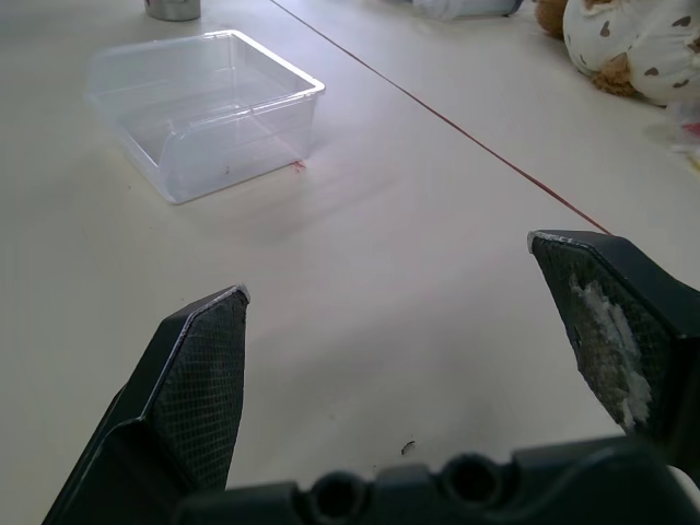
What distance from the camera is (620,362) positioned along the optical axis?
6.8cm

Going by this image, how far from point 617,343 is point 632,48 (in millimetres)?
381

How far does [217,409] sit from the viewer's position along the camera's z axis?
0.08 m

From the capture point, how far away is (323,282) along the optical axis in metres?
0.18

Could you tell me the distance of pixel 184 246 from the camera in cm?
19.4

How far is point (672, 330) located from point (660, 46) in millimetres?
378

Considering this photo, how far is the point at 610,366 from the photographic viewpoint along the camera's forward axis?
0.07 metres

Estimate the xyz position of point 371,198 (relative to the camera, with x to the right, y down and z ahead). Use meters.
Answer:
(0.014, -0.034, 0.234)

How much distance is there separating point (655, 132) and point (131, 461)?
0.42 meters

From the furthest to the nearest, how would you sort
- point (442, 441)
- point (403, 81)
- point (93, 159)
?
point (403, 81)
point (93, 159)
point (442, 441)

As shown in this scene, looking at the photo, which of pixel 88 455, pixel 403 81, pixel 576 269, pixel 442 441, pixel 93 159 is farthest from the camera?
pixel 403 81

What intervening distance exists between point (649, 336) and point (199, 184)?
20.1cm

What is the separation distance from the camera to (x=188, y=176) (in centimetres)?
20.9

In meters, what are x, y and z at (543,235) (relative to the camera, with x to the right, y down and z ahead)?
(0.044, -0.006, 0.095)

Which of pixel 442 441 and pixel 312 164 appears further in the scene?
pixel 312 164

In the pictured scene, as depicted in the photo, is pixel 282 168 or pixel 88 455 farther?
pixel 282 168

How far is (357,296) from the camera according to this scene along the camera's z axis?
18.0cm

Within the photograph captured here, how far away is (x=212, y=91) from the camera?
0.946 feet

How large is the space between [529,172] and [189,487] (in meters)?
0.26

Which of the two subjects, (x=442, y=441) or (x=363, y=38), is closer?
(x=442, y=441)

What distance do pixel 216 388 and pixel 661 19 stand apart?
40.9 cm

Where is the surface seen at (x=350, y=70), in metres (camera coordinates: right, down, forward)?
(0.004, -0.158, 0.355)

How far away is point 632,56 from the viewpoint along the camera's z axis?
0.34 meters
